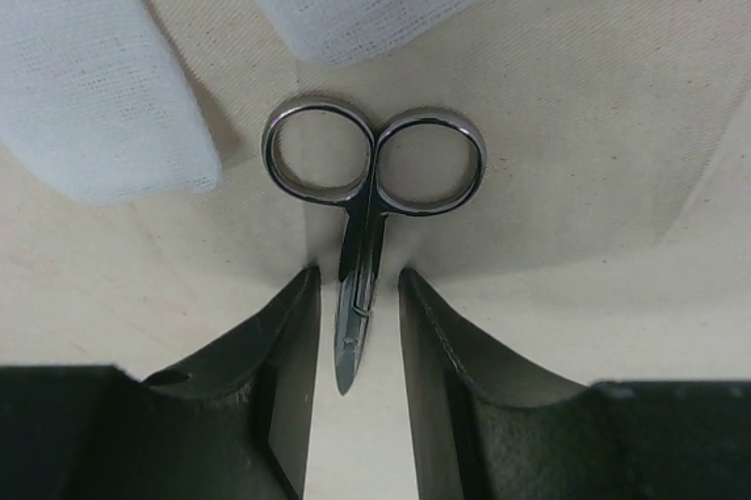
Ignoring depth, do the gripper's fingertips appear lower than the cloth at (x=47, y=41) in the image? Yes.
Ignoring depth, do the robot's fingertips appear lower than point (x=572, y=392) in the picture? No.
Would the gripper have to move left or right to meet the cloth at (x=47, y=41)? Left.
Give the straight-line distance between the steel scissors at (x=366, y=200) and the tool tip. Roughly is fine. Around 0.04 metres to the steel scissors at (x=366, y=200).
